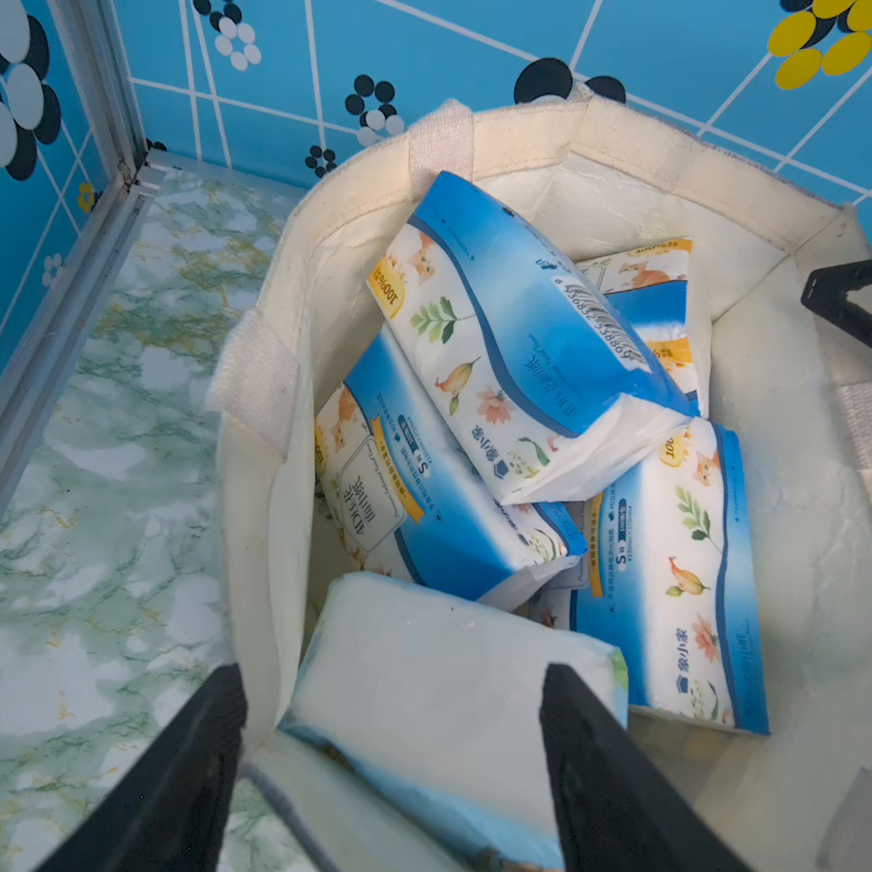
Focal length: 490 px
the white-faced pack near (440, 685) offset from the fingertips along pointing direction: 4.4 cm
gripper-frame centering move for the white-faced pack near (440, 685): 1.9 cm to the right, then 6.0 cm down
